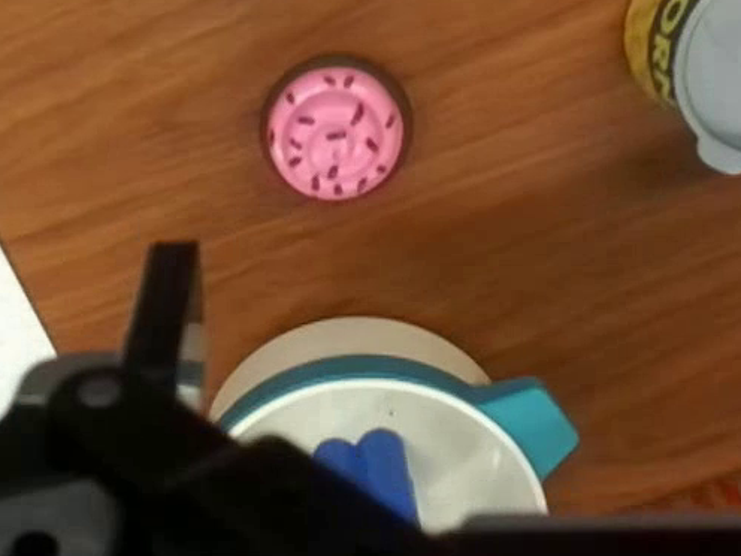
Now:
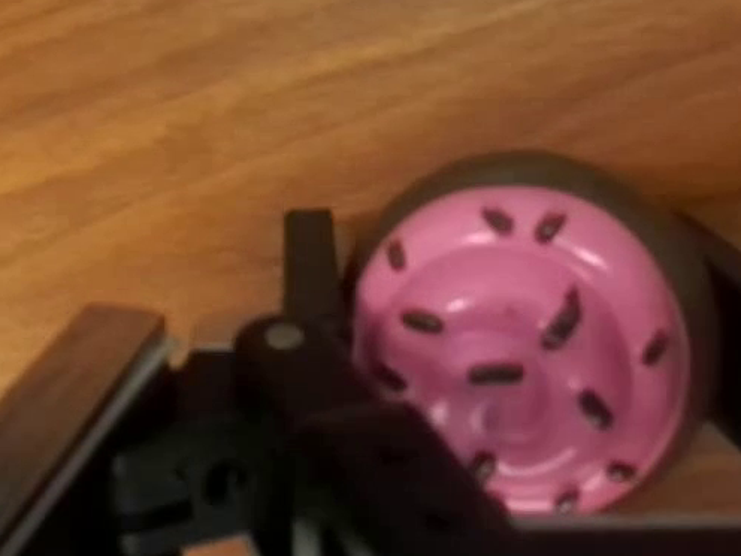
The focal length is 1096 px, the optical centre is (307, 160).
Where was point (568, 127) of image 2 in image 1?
[304, 47]
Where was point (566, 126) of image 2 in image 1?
[303, 46]
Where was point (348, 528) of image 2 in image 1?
on the gripper
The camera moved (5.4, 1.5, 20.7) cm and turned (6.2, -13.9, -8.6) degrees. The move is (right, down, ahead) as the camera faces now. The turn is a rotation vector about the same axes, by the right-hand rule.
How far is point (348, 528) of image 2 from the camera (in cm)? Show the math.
In image 1: it moves with the camera, so can't triangulate
Estimated depth ≈ 9.0 cm
